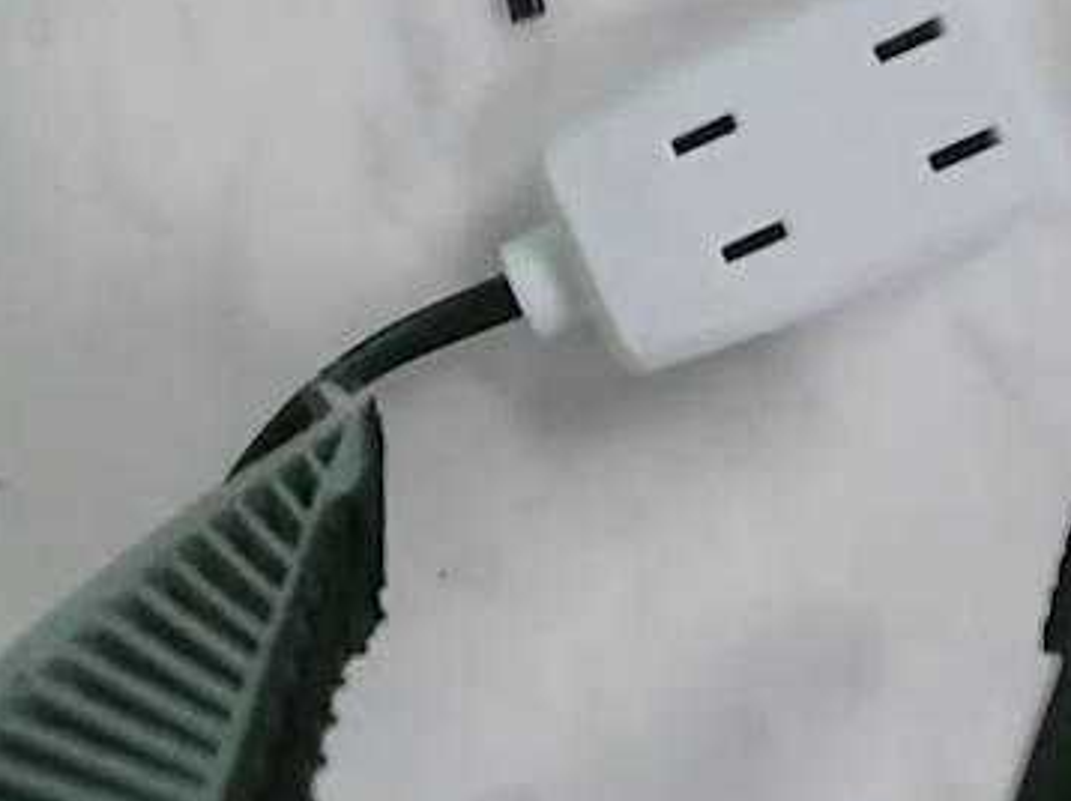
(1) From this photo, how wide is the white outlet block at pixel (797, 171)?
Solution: 2.8cm.
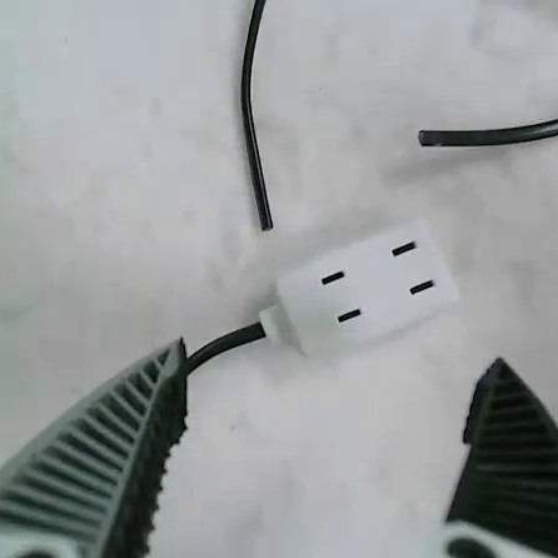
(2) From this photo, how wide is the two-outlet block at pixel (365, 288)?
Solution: 2.8cm.
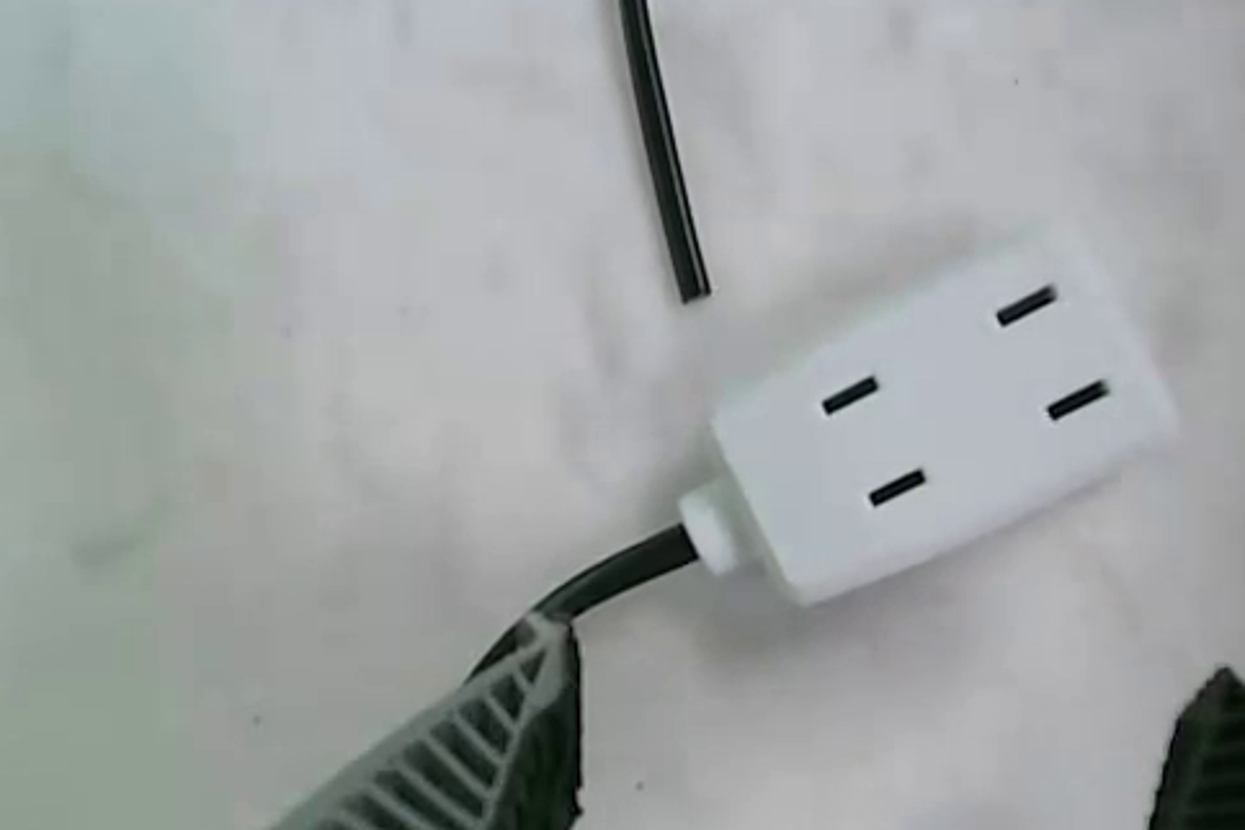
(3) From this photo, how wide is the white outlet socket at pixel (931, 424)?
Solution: 2.8cm.
